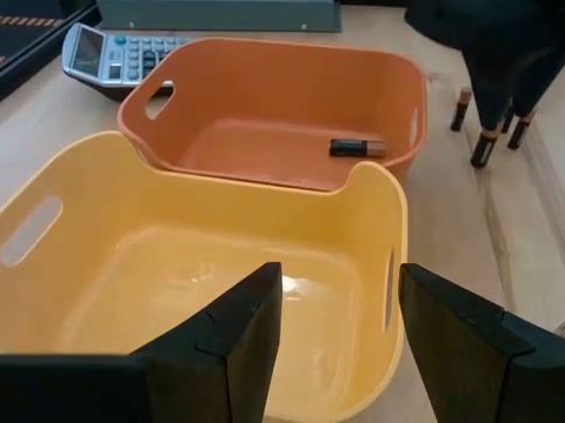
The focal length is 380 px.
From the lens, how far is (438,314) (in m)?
0.080

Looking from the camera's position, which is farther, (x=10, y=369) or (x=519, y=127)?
(x=519, y=127)

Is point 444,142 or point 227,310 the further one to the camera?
point 444,142

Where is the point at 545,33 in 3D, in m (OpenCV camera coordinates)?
(0.152, -0.103, 0.208)

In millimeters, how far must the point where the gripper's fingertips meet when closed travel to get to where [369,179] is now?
121

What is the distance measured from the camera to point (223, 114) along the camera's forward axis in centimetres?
38.0

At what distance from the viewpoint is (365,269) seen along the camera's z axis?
0.248 m

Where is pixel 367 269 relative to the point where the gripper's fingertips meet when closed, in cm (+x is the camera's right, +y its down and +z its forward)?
(3.8, 1.8, 13.8)

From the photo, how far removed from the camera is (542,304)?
235 mm

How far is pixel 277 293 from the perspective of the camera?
0.090 meters

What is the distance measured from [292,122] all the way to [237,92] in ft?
0.195

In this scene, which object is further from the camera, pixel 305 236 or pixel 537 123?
pixel 537 123

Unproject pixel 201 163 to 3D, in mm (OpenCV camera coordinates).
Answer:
(-71, -43, 348)

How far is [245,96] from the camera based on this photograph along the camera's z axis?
368 millimetres

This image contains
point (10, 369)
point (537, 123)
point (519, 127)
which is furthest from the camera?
point (537, 123)

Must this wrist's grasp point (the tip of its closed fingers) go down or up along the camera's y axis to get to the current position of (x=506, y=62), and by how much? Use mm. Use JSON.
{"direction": "up", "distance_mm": 109}

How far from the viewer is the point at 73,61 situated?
410 millimetres

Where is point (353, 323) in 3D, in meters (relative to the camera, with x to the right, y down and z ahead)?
(0.045, 0.070, 0.235)

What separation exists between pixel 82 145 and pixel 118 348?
127 mm

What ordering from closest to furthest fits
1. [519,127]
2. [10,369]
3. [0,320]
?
[10,369] → [0,320] → [519,127]

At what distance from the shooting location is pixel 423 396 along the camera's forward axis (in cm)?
20.4

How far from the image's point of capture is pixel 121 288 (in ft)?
0.862

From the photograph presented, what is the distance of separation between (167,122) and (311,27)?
31.2cm

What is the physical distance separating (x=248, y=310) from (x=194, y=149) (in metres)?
0.304

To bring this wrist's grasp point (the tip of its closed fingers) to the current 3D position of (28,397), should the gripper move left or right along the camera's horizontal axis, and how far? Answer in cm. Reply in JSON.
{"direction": "left", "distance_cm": 4.2}

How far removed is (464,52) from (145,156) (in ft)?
0.682

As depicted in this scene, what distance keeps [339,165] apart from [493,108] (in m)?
0.130
